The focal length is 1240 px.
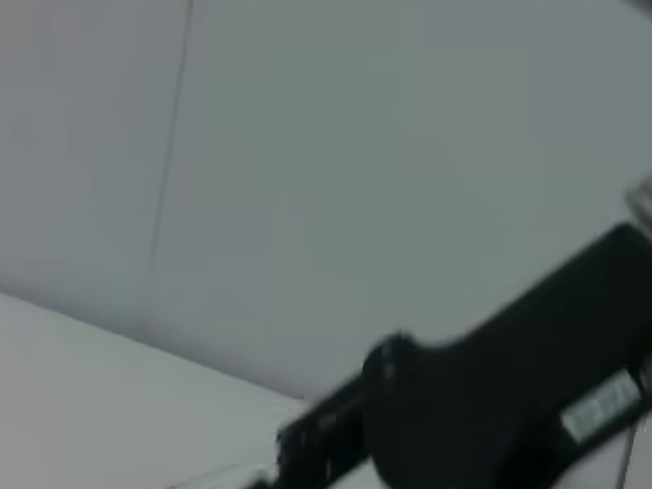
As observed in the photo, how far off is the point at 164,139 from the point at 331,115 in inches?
5.78

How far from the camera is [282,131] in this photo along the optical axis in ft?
2.98

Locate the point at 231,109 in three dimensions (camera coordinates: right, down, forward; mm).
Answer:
(-71, -102, 929)

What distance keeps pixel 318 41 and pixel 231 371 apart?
257 mm

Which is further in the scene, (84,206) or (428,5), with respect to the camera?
(84,206)

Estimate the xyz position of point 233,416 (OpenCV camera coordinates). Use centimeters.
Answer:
(-6.2, 11.6, 82.8)

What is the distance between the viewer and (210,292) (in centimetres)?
94.6

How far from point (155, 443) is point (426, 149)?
276mm

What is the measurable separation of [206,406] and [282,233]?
14.9cm

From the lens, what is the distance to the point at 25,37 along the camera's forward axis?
1017 millimetres

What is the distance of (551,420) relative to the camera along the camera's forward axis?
380 mm

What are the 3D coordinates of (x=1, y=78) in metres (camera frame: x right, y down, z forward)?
(-0.273, -0.140, 1.031)

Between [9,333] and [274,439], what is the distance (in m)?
0.24

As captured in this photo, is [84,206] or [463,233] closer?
[463,233]

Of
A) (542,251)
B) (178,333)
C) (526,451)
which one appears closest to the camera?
(526,451)

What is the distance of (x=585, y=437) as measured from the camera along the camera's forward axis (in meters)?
0.38

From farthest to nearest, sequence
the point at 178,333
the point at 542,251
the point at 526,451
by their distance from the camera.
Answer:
1. the point at 178,333
2. the point at 542,251
3. the point at 526,451

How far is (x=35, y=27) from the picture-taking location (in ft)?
3.32

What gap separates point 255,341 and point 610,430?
56.2 centimetres

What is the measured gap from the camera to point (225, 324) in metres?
0.94

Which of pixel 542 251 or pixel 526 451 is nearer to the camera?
pixel 526 451

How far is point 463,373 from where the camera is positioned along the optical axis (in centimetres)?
39.6

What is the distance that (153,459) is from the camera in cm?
71.7
